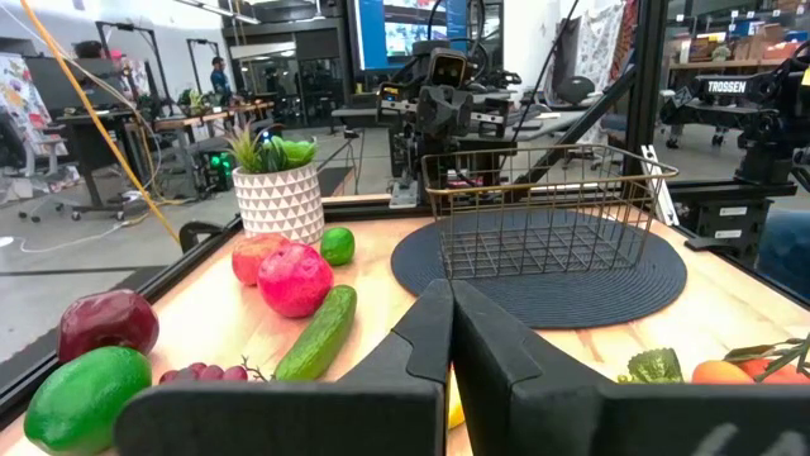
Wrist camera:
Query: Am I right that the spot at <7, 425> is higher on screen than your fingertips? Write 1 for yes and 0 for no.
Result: 0
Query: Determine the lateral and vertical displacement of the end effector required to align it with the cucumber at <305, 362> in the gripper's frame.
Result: 95 mm left / 159 mm down
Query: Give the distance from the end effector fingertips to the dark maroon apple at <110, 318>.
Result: roughly 380 mm
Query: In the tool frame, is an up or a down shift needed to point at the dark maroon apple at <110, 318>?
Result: down
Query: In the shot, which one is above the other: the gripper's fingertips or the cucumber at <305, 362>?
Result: the gripper's fingertips
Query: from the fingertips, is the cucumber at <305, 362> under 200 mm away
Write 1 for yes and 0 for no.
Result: 0
